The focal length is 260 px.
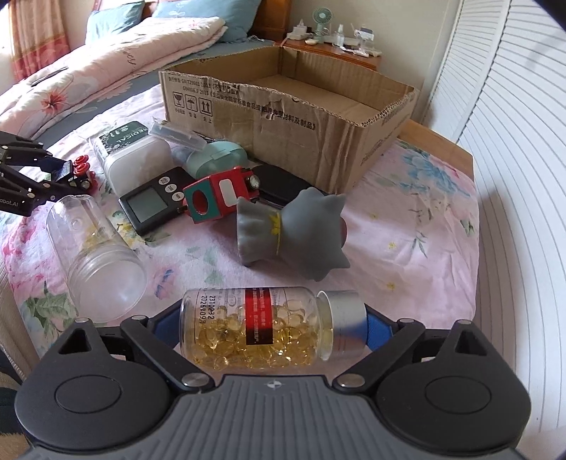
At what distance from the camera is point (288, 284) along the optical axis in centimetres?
17.6

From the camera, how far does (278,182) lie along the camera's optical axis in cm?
22.5

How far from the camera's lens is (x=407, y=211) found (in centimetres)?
22.8

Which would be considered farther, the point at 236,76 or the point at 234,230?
the point at 236,76

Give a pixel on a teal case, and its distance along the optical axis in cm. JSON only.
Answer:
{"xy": [216, 157], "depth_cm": 22.4}

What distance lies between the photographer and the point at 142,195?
21.0cm

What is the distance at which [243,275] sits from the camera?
7.03 inches

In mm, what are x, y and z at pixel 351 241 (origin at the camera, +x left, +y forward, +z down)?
(-62, 202, -1)

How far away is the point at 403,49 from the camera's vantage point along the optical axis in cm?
99.5

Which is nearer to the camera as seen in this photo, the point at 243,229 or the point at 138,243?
the point at 243,229

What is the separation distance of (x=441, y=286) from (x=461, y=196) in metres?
0.150

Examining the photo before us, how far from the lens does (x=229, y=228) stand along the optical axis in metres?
0.202

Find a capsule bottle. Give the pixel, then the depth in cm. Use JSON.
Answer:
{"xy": [269, 329], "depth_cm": 10.7}

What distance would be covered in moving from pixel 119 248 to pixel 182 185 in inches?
3.92

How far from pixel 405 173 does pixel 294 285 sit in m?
0.198

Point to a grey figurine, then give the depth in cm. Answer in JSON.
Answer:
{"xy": [294, 237], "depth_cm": 15.7}

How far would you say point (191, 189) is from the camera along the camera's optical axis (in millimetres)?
170

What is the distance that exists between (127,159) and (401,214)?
0.250 metres

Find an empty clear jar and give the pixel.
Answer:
[96,262]

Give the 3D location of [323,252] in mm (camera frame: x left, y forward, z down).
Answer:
(-31, 158, 6)

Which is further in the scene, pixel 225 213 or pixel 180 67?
pixel 180 67
